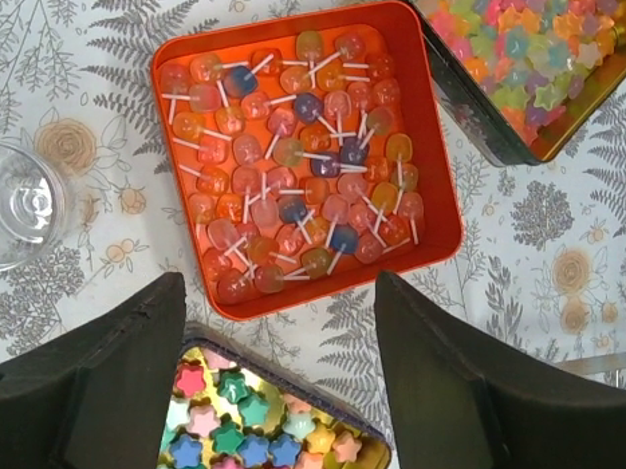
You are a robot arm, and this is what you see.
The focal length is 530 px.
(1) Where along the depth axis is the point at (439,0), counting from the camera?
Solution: 0.406 meters
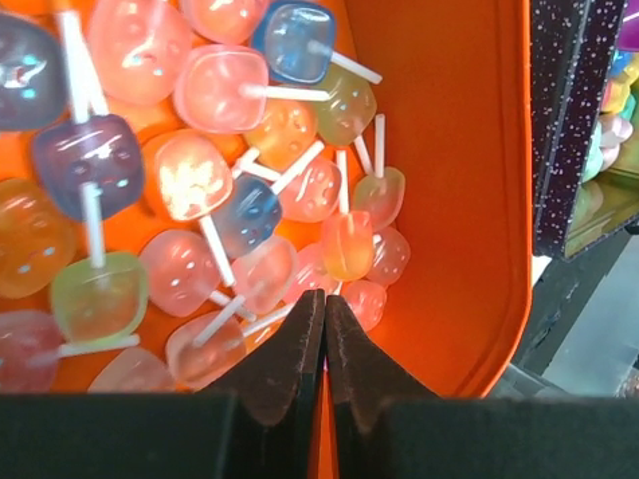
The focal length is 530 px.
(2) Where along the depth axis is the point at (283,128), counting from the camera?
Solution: 0.139 meters
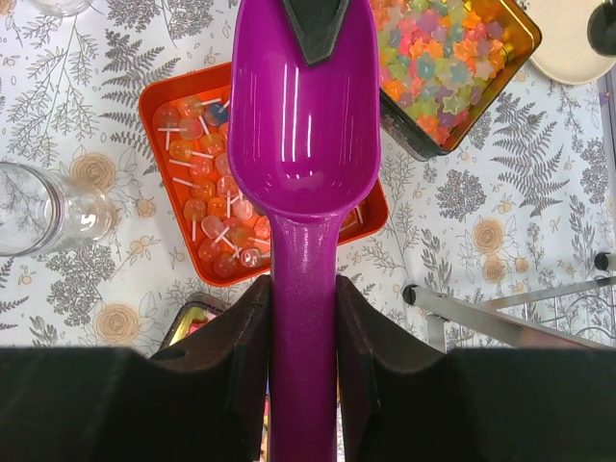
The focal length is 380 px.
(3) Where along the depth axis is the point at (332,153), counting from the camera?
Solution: 0.165 meters
